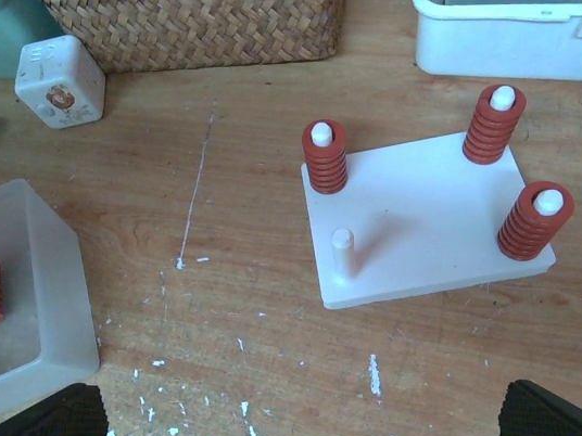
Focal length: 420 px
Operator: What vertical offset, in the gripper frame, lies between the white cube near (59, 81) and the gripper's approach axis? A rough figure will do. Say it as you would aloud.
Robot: four centimetres up
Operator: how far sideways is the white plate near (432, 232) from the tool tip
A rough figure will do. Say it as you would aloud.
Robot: nine centimetres to the right
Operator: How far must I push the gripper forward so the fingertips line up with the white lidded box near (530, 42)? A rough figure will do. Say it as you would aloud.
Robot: twenty-nine centimetres
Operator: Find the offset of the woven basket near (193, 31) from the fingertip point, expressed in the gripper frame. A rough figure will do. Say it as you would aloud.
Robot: ten centimetres to the left / eight centimetres up / thirty-five centimetres forward
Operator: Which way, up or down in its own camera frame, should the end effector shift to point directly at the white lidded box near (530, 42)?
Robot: up
